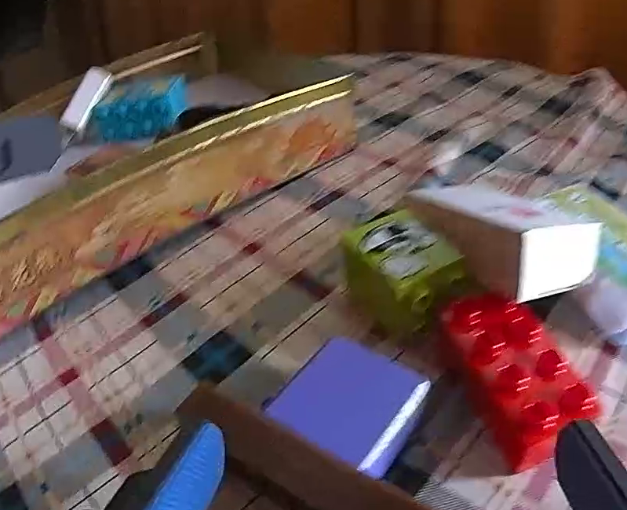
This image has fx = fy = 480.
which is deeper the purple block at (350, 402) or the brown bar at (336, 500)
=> Between the brown bar at (336, 500) and the purple block at (350, 402), the one that lies farther from the camera is the purple block.
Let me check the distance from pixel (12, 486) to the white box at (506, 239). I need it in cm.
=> The direct distance between pixel (12, 486) and the white box at (506, 239) works out to 20.2 centimetres.
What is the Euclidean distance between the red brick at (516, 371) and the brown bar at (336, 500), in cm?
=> The real-world distance between the red brick at (516, 371) and the brown bar at (336, 500) is approximately 6.9 centimetres.
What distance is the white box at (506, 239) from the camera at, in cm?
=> The z-distance from the camera to the white box at (506, 239) is 15.4 centimetres.
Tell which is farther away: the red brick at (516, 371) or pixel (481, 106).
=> Between the red brick at (516, 371) and pixel (481, 106), the more distant from the lens is pixel (481, 106).
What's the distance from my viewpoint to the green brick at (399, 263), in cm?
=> Relative to the camera, the green brick at (399, 263) sits at a depth of 17.1 centimetres.
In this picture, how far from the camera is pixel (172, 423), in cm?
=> From the lens, pixel (172, 423) is about 16.2 centimetres away.
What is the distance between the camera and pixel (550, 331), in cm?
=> In this image, the depth of pixel (550, 331) is roughly 17.4 centimetres.
